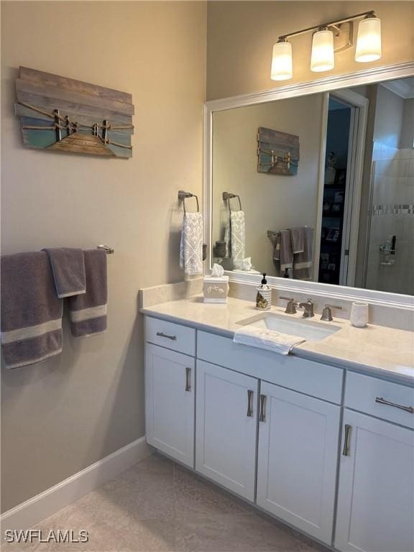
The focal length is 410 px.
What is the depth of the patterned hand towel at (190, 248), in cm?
225.4
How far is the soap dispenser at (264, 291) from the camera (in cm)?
214.3
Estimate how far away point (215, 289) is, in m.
2.266
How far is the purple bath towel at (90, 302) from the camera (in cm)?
181.4
